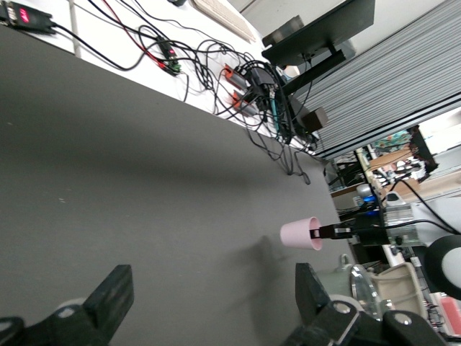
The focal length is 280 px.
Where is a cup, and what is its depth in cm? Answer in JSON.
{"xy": [301, 233], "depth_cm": 64.2}
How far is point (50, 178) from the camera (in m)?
0.353
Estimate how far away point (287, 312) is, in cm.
66.5
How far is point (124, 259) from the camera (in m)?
0.393
